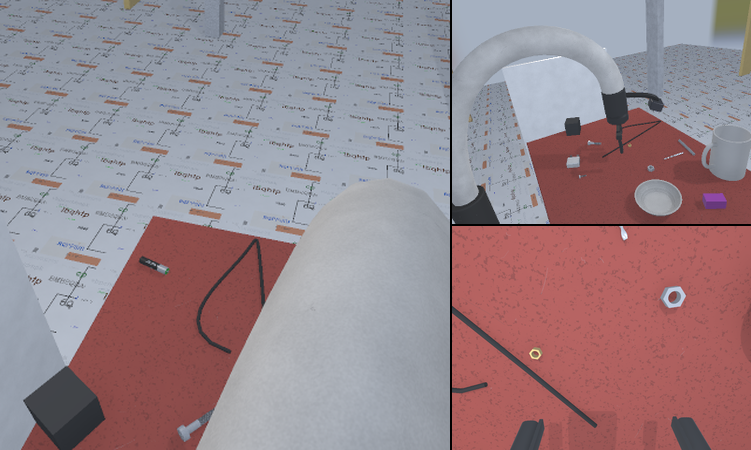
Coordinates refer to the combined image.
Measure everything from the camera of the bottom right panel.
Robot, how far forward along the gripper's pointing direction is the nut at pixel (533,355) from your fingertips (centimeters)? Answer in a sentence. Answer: Only counting the approach direction, the nut at pixel (533,355) is forward of the fingertip plane by 6.2cm.
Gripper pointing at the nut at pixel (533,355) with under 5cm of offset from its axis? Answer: No
